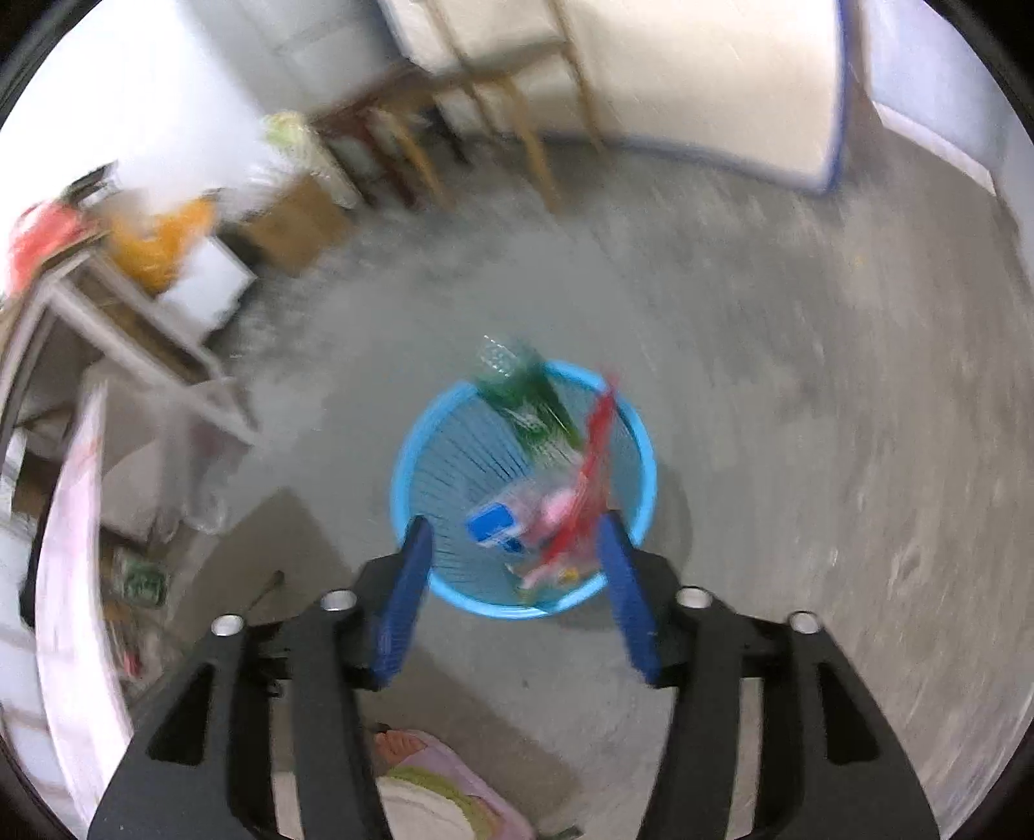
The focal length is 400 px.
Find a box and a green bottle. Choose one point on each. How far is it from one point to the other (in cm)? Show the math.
Box: at (303, 223), depth ~ 106.1 cm
Green bottle: at (511, 380), depth ~ 34.3 cm
Offset across the image ~ 94.9 cm
Depth offset = 106.1 - 34.3 = 71.8 cm
Total distance = sqrt(offset across the image**2 + depth offset**2) = sqrt(94.9**2 + 71.8**2) = 119.0 cm
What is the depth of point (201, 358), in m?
1.05
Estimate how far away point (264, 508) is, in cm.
73.3
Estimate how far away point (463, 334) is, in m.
0.76
